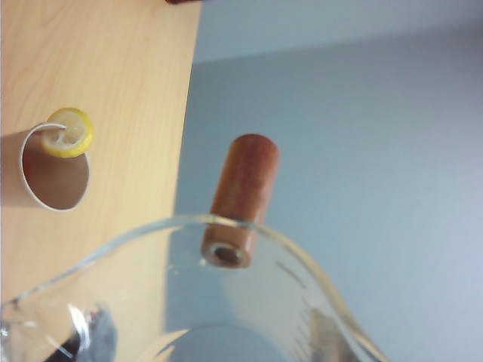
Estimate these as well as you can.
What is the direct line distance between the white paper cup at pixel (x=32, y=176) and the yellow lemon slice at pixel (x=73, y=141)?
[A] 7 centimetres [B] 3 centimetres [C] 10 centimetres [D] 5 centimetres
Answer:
[A]
